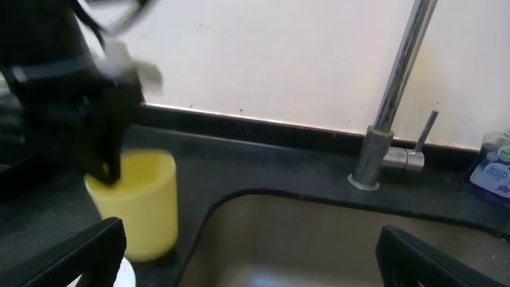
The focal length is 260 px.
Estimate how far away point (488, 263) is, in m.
0.308
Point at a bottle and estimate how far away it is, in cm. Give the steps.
Pixel: (488, 179)
Endpoints: (487, 133), (487, 200)
Size in pixels = 200 − 133 = 67 px
True size ≈ 10.8 cm
Depth = focal length × true size ÷ size in pixels = 260 × 10.8 ÷ 67 = 41.9 cm
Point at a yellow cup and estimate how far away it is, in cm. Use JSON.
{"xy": [139, 200], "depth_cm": 21.3}
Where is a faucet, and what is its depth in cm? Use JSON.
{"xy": [378, 155], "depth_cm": 37.7}
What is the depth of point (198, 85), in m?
0.482
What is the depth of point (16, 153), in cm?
19.7
